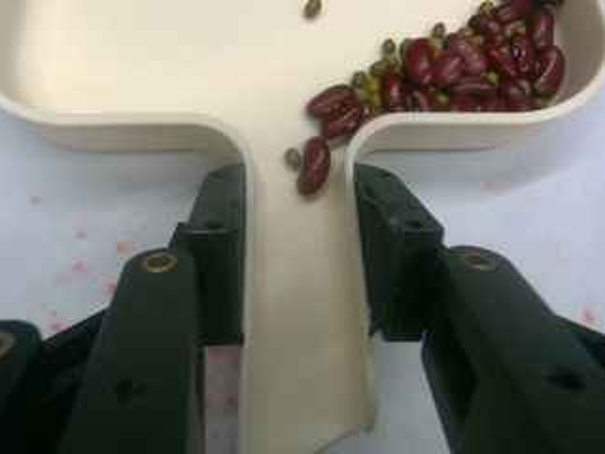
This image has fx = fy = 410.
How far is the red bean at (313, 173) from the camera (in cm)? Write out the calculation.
Physical size ≈ 1.5 cm
Opposite edges: (309, 195), (320, 137)
Apparent size = sqrt((320 - 309)^2 + (195 - 137)^2) = 59 px
Distance = focal length * physical size / apparent size = 410 * 1.5 / 59 = 10.4 cm
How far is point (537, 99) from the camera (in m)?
0.105
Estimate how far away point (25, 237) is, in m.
0.111
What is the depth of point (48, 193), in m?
0.115
